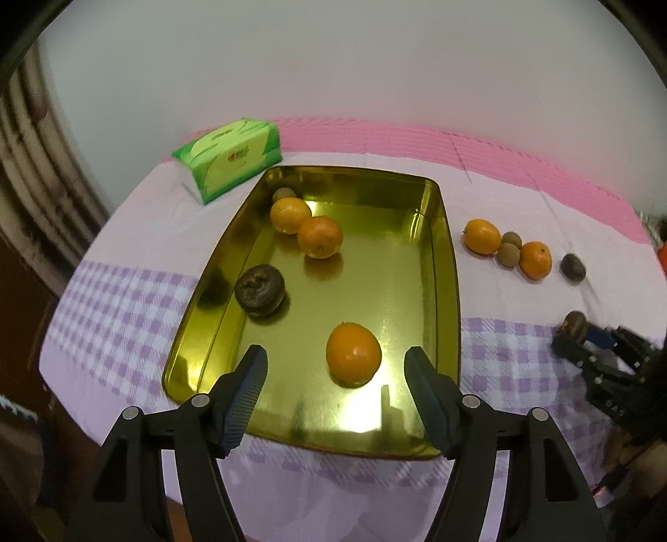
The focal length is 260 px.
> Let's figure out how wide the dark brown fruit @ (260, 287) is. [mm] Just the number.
40
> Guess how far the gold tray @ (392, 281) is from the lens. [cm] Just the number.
21.8
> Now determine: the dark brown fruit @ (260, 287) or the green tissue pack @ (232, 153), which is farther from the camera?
green tissue pack
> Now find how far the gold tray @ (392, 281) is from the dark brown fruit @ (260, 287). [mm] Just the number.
110
